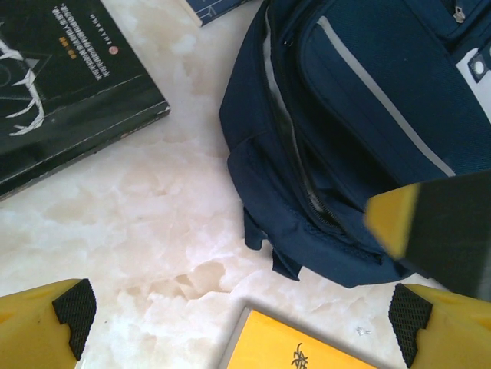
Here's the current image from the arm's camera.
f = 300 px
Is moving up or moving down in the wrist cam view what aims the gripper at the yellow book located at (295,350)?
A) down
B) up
A
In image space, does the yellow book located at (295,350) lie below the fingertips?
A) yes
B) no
A
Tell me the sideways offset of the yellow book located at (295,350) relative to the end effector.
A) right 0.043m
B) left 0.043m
A
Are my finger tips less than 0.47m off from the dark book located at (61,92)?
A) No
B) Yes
B
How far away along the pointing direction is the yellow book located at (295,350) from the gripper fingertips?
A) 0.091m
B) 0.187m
A
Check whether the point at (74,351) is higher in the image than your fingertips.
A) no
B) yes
A
